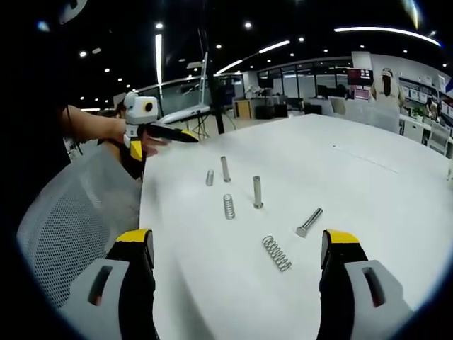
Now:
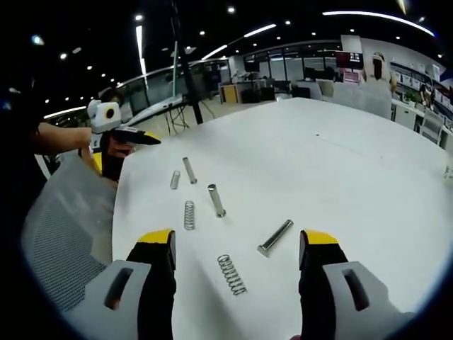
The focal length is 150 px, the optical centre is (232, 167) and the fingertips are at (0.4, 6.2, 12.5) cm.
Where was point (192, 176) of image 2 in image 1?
[227, 175]
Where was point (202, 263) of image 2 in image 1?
[245, 246]
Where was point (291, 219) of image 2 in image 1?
[321, 208]
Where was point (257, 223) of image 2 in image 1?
[292, 212]
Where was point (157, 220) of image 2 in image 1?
[195, 212]
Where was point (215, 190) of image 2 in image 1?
[259, 181]
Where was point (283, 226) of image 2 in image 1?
[316, 213]
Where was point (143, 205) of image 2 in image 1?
[179, 199]
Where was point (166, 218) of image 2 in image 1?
[204, 210]
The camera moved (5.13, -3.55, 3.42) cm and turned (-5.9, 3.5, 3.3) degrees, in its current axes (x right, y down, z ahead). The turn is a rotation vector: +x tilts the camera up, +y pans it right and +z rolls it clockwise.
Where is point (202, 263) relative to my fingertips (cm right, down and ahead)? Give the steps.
In image 1: (245, 246)
Lens distortion: too large to triangulate
Depth by eye ≈ 16.0 cm
Right of the camera ≈ -3.7 cm
Down from the camera ≈ 12.3 cm
From the fingertips = (right, down, depth) − fingertips = (-3.7, 12.3, 16.0) − (0.4, 6.2, 12.5) = (-4.1, 6.1, 3.5) cm
Between the fingers? no
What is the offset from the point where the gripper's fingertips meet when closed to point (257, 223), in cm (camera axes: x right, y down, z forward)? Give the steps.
In image 1: (292, 212)
Lens distortion: small
Corrected for the turn = (292, 212) rotated by (5.9, -3.5, -3.3) degrees = (282, 192)
Shift in y = 192 − 223 = -31 px
Pixels from centre = 192 − 167 = 25 px
Depth = (focal length × move down − pixels from centre × move ahead) ÷ shift = (150 × (-3.55) − 25 × 3.42) ÷ (-31) = (-532.5 − 85.5) ÷ (-31) = -618 ÷ (-31) = 19.9 cm
Right of the camera ≈ 3.6 cm
Down from the camera ≈ 8.0 cm
From the fingertips = (right, down, depth) − fingertips = (3.6, 8.0, 19.9) − (0.4, 6.2, 12.5) = (3.2, 1.8, 7.4) cm
Between the fingers? no
